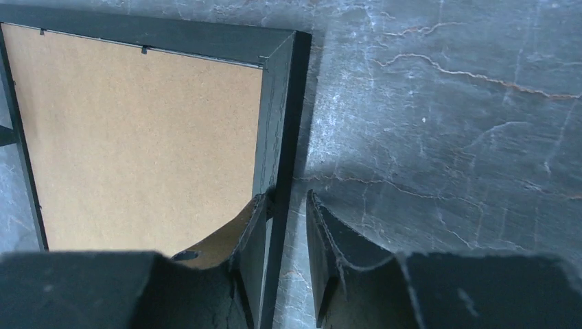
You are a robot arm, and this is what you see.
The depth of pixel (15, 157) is 0.374 m.
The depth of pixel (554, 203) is 0.103 m.
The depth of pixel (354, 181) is 0.140 m.
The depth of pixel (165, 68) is 0.174 m.
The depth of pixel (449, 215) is 0.122 m.
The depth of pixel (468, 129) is 0.111 m.
